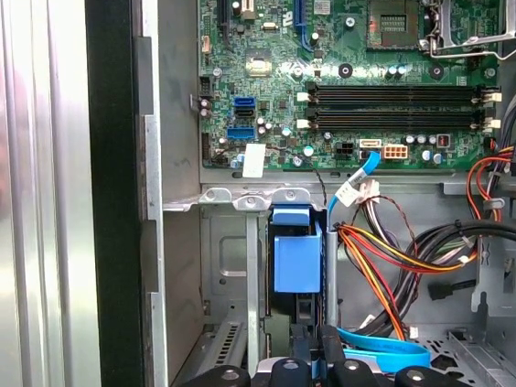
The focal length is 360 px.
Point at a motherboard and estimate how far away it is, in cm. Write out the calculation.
Location: (320, 70)
Opposite edges: (199, 73), (497, 73)
Span in pixels = 497 − 199 = 298 px
Physical span ≈ 24.2 cm
Depth = focal length × physical span / span in pixels = 360 × 24.2 / 298 = 29.2 cm
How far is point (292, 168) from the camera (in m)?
0.303
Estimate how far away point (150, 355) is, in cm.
15.7
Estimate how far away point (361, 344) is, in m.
0.209
